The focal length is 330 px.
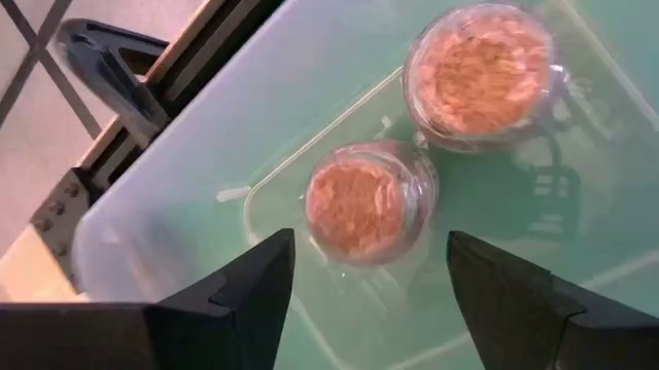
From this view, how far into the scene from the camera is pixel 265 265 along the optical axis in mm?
78

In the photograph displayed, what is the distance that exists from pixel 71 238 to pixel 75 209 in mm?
22

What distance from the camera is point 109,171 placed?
0.637 feet

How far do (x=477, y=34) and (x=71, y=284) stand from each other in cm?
26.5

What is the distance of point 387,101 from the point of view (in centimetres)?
15.2

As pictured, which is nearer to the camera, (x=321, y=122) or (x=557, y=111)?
(x=557, y=111)

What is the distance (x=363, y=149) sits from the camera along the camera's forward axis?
0.11 meters

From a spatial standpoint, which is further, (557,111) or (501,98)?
(557,111)

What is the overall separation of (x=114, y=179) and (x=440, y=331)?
7.82 inches

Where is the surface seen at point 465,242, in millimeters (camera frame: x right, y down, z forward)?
(38, 15, 94)

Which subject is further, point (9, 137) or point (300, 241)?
point (9, 137)

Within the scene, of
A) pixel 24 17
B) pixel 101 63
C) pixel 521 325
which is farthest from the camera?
pixel 24 17

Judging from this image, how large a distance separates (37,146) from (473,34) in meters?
2.22

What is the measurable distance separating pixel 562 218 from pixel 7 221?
7.944 ft

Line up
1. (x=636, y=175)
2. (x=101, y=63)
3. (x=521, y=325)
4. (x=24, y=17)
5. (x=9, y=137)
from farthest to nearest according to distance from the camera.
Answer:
(x=9, y=137) → (x=24, y=17) → (x=101, y=63) → (x=636, y=175) → (x=521, y=325)

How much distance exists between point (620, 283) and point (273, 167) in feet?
0.52

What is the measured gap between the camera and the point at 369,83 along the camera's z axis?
15.2 cm

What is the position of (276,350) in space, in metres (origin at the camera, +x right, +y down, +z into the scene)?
(-0.015, 0.043, 0.087)

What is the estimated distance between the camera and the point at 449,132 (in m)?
0.09

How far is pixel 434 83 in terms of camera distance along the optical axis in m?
0.09

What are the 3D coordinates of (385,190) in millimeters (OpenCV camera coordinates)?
(16, 1, 98)

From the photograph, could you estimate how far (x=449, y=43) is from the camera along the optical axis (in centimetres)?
8.9

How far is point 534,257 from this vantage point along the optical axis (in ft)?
0.46
